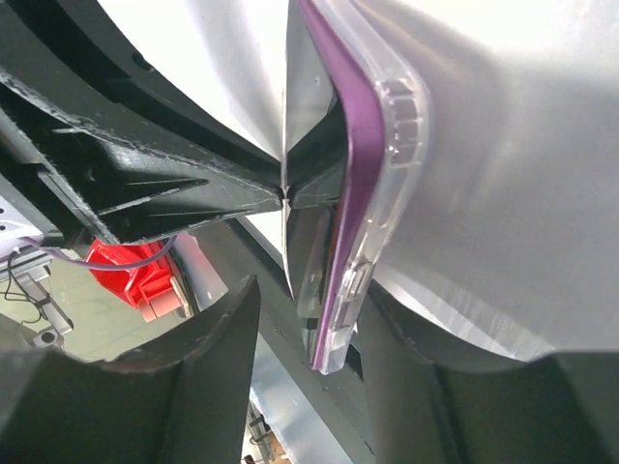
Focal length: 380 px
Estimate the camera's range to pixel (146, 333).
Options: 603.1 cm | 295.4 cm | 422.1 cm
295.4 cm
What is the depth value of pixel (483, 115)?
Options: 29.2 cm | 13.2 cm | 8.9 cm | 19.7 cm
8.9 cm
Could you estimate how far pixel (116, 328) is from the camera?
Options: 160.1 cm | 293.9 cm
293.9 cm
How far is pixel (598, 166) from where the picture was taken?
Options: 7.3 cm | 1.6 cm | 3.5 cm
7.3 cm
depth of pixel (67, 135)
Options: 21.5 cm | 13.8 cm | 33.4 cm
13.8 cm
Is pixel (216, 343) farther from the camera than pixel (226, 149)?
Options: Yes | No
No
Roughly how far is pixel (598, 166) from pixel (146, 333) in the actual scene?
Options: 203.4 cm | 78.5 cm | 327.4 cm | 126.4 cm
327.4 cm
